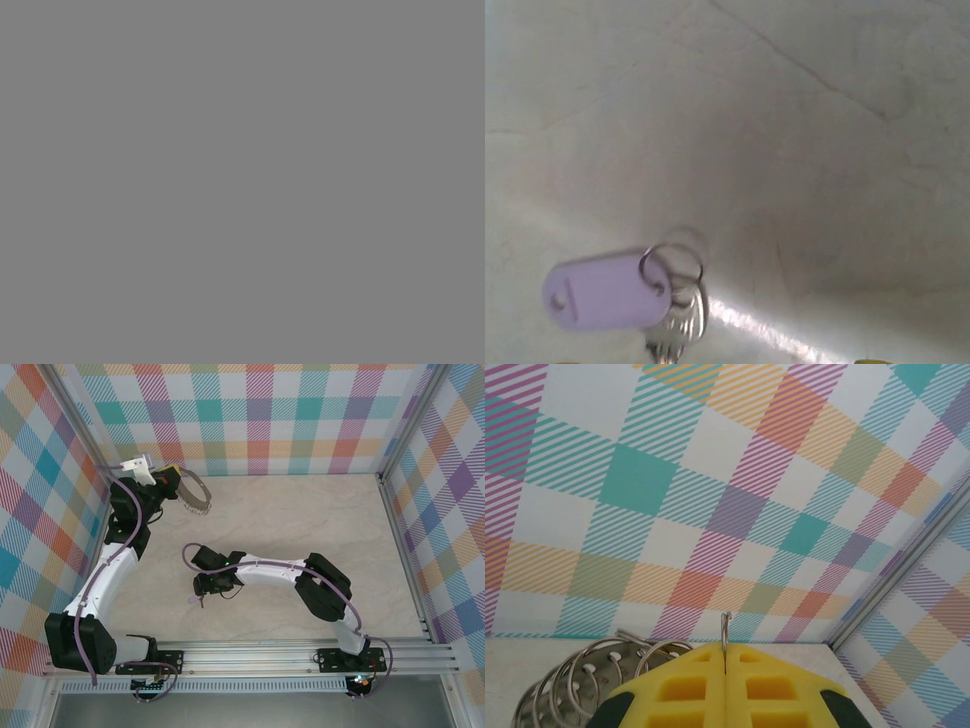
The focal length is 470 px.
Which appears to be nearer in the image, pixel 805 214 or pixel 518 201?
pixel 805 214

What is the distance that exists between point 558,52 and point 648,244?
0.064 metres

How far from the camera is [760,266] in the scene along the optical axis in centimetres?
12.8

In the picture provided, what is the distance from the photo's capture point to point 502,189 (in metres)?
0.155

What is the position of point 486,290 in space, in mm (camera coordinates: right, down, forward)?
(-86, 39, 162)

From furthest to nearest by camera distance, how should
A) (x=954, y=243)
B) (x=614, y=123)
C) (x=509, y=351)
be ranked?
(x=509, y=351)
(x=614, y=123)
(x=954, y=243)

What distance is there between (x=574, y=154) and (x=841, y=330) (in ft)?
0.305

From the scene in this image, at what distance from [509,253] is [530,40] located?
70 mm

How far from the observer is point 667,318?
5.46 inches

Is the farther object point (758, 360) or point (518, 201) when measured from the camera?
point (518, 201)

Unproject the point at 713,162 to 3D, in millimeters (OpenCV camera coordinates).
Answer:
(-4, -5, 129)

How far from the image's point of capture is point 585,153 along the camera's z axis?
143 mm

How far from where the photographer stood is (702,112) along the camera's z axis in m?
0.129

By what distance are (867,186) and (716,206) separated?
4.0 centimetres

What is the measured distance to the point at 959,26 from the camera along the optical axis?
107 millimetres

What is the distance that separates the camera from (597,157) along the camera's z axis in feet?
0.464

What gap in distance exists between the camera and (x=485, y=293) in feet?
0.533

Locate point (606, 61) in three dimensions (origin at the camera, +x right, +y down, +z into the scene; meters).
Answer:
(-0.035, -0.035, 0.137)

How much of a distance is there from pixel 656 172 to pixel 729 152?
0.90 inches

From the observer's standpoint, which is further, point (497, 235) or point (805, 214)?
point (497, 235)

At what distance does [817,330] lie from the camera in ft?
0.407

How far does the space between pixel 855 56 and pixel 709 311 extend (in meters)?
0.078

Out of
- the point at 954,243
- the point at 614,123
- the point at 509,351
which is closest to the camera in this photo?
the point at 954,243
